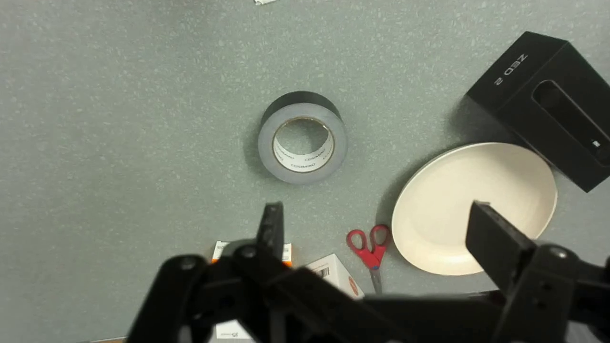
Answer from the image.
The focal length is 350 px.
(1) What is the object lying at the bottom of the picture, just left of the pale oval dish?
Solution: It is a pair of scissors with red handles.
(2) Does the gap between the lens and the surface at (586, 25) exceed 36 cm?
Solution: yes
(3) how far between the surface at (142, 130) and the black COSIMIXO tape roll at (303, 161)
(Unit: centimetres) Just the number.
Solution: 23.1
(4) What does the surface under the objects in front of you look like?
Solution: It is grey with fine, pale speckles all over.
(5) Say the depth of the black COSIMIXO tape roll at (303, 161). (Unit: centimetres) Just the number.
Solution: 50.7
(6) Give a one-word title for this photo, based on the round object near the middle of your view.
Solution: Tape
